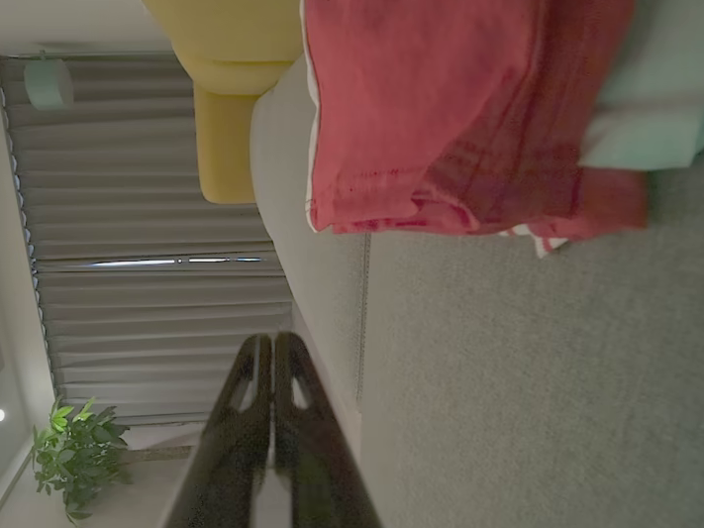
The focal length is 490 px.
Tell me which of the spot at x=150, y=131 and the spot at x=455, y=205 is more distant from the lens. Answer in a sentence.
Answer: Comparing how far the spot at x=150, y=131 and the spot at x=455, y=205 are from the camera, the farther is the spot at x=150, y=131.
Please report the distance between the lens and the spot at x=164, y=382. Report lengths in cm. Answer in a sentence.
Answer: The distance from the camera to the spot at x=164, y=382 is 391.0 centimetres.
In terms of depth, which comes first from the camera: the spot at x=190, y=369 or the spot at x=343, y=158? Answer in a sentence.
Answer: Between the spot at x=343, y=158 and the spot at x=190, y=369, the nearer to the camera turns out to be the spot at x=343, y=158.
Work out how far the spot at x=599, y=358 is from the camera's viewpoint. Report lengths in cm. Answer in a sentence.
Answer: Measured from the camera, the spot at x=599, y=358 is 16.1 centimetres away.
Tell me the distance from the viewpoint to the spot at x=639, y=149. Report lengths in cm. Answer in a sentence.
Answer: In camera coordinates, the spot at x=639, y=149 has a depth of 13.5 centimetres.
